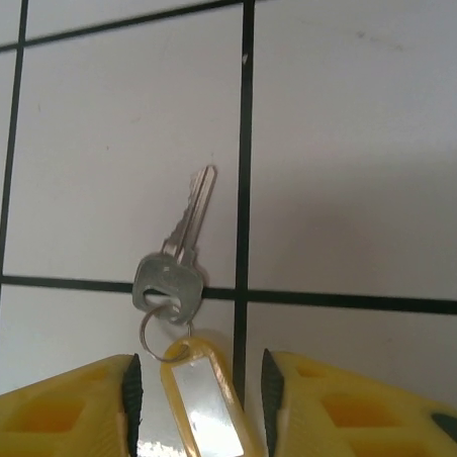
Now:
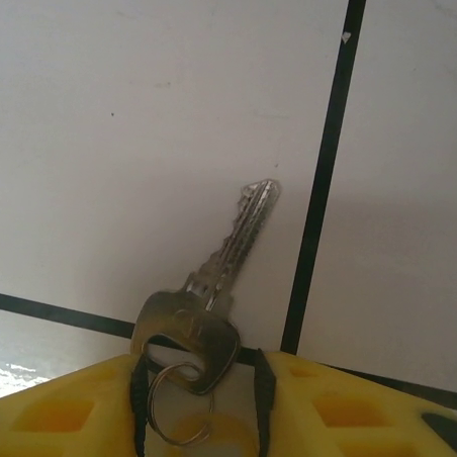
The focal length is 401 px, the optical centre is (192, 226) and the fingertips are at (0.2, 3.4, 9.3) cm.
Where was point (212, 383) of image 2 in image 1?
[189, 317]
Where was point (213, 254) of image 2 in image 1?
[178, 223]
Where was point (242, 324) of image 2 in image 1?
[205, 267]
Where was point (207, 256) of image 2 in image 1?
[175, 225]
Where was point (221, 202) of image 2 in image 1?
[179, 187]
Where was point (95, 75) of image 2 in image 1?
[95, 125]
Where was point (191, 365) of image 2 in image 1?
[172, 305]
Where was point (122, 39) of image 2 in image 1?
[109, 98]
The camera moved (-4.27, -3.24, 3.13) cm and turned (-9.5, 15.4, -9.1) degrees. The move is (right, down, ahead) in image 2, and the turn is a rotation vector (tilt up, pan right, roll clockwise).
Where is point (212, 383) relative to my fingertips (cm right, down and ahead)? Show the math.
Match in image 1: (189, 317)
Lens distortion: small
With the camera's turn undone = (189, 317) rotated by (9.5, -15.4, 9.1) degrees = (70, 241)
Parallax in x = 70 - 212 = -142 px
Pixels from centre = 70 - 192 = -122 px
Depth = (focal length * move right - pixels from centre * move ahead) / parallax = (401 * (-4.27) - (-122) * 3.13) / (-142) = (-1712.27 - (-381.86)) / (-142) = -1330.41 / (-142) = 9.4 cm
Right of the camera = (x - centre x) * depth / focal length = (212 - 192) * 9.4 / 401 = 0.5 cm
Down from the camera = (y - centre y) * depth / focal length = (383 - 226) * 9.4 / 401 = 3.7 cm
Offset = (right, down, depth) - fingertips = (0.5, 3.7, 9.4) - (0.2, 3.4, 9.3) = (0.3, 0.3, 0.1) cm
Between the fingers? yes
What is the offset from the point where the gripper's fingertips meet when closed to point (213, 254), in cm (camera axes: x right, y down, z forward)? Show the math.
Match in image 1: (178, 223)
Lens distortion: small
With the camera's turn undone = (178, 223) rotated by (9.5, -15.4, 9.1) degrees = (72, 143)
Parallax in x = 72 - 213 = -141 px
Pixels from centre = 72 - 192 = -120 px
Depth = (focal length * move right - pixels from centre * move ahead) / parallax = (401 * (-4.27) - (-120) * 3.13) / (-141) = (-1712.27 - (-375.6)) / (-141) = -1336.67 / (-141) = 9.5 cm
Right of the camera = (x - centre x) * depth / focal length = (213 - 192) * 9.5 / 401 = 0.5 cm
Down from the camera = (y - centre y) * depth / focal length = (254 - 226) * 9.5 / 401 = 0.7 cm
Offset = (right, down, depth) - fingertips = (0.5, 0.7, 9.5) - (0.2, 3.4, 9.3) = (0.3, -2.7, 0.2) cm
Between the fingers? no
